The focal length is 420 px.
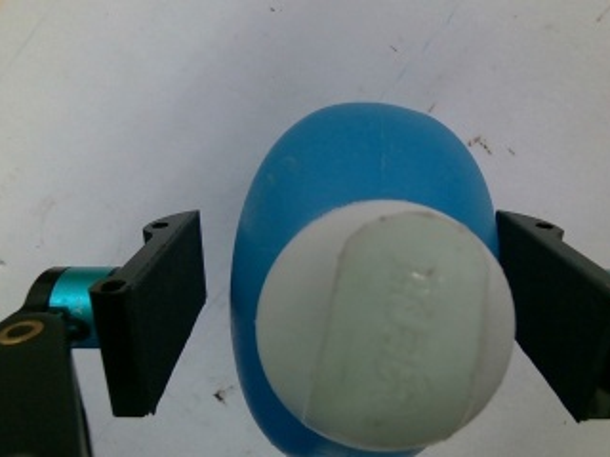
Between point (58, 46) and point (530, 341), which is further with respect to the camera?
point (58, 46)

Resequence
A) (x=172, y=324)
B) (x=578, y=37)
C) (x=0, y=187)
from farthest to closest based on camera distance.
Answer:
(x=0, y=187) → (x=578, y=37) → (x=172, y=324)

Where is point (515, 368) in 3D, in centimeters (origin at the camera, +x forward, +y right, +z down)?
(24.1, 12.4, 8.3)

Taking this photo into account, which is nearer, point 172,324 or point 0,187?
point 172,324

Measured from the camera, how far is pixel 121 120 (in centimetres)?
24.1

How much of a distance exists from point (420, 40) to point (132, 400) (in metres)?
0.226

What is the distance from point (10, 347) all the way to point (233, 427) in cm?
21.7

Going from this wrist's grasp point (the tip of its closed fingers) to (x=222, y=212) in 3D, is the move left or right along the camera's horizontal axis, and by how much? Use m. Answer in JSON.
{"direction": "left", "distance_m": 0.059}

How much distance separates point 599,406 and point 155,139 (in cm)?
23.4

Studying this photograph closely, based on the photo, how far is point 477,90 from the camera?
23.0 cm

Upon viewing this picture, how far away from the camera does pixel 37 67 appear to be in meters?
0.240

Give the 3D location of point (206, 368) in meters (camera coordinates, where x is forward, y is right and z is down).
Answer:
(0.251, -0.060, 0.085)

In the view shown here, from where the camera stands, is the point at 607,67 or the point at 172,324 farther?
the point at 607,67

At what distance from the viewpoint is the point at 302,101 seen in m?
0.235

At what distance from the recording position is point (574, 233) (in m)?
0.235

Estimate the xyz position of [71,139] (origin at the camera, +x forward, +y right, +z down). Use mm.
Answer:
(243, -137, -52)

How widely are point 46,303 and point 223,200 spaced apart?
0.164m

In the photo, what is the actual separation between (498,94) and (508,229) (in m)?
0.150

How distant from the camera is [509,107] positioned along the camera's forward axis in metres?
0.230

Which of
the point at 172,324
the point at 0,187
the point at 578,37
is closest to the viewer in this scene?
the point at 172,324

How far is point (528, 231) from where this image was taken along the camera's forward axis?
0.319ft

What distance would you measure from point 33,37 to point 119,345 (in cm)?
24.4

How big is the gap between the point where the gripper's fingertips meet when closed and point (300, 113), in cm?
14.3

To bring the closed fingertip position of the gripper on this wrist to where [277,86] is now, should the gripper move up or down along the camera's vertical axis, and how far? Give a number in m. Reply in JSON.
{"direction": "up", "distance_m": 0.088}

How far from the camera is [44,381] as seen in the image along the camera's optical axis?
5.7 centimetres

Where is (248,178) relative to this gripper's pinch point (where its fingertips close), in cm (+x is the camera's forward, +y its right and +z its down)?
(12.7, -4.3, -3.7)

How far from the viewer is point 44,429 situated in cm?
5.0
